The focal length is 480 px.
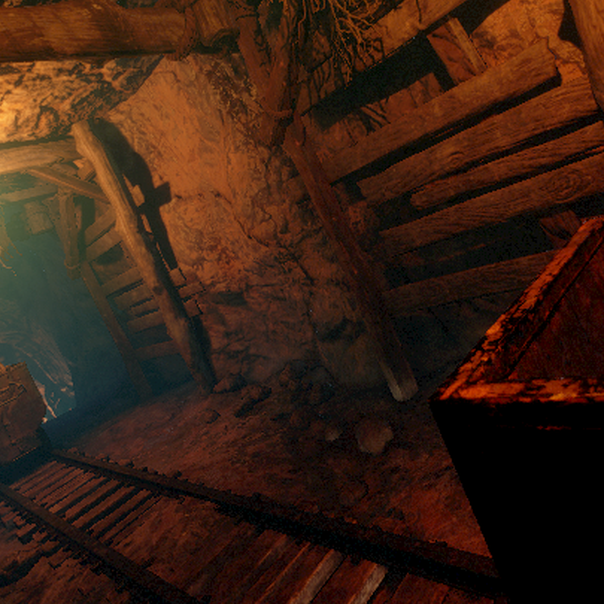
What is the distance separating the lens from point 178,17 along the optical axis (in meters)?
3.82

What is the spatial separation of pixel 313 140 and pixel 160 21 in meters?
1.76

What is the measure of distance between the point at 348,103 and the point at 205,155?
2719 mm

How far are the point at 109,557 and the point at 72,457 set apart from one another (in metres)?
3.34

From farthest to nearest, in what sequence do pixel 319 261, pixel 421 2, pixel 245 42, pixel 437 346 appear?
pixel 319 261, pixel 437 346, pixel 245 42, pixel 421 2

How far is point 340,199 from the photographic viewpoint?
484cm

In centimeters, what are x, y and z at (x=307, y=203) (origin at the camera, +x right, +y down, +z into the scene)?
(8, -112, 526)

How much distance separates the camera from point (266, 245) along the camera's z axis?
589 centimetres

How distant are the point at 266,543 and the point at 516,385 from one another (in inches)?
114

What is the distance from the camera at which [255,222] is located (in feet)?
19.2

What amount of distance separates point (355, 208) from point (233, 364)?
11.7ft

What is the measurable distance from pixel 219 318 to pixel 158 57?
3.64 metres

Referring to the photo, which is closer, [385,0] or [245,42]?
[385,0]

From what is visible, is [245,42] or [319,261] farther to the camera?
[319,261]

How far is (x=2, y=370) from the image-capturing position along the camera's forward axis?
725cm

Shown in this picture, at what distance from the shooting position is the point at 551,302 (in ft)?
3.32

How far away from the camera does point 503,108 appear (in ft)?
10.2

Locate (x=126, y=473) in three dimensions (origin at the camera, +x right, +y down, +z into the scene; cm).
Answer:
(-177, 172, 521)

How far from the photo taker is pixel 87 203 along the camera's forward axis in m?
8.70

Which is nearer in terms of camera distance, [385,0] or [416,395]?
[385,0]

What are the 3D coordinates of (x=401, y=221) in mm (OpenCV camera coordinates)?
(980, -793, 4509)

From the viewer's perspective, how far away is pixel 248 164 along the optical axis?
5.61 metres

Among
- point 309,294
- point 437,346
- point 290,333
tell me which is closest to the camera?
point 437,346
